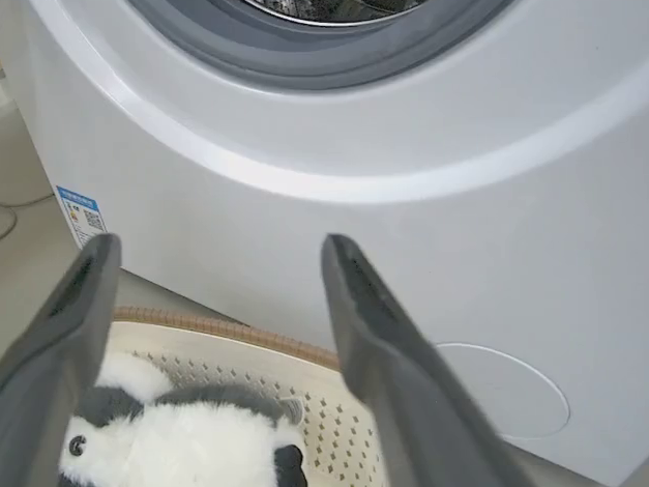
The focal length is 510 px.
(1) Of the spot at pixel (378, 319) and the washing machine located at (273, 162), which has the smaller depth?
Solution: spot at pixel (378, 319)
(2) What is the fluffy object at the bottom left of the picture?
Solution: A black-and-white plush toy
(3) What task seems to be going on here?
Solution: Loading or unloading the laundry
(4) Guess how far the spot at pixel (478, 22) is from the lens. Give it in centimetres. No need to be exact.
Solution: 28
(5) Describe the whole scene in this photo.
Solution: A gripper with two grey fingers is held in front of a white front-loading washing machine, with part of its round door opening at the top. Below it is a cream perforated basket with a brown rim, holding a fluffy black-and-white plush toy. A label with a blue top is stuck on the machine's left side, and a cable lies on the floor at the far left.
